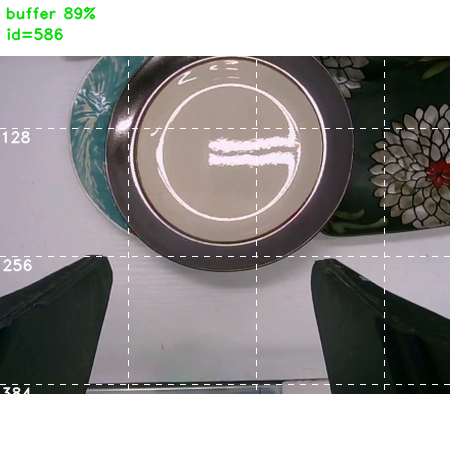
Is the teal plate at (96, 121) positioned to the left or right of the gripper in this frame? Left.
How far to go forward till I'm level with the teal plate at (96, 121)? Roughly 0.234 m.
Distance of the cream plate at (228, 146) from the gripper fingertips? Roughly 0.242 m.
